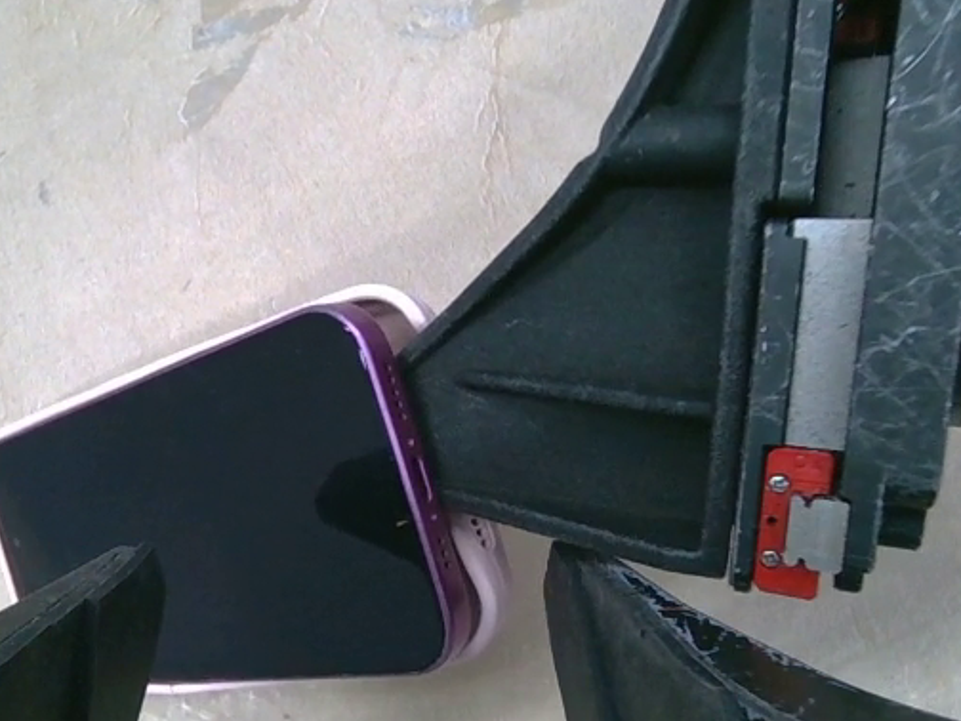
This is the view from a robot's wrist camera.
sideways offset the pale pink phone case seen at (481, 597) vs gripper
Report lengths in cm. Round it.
2cm to the right
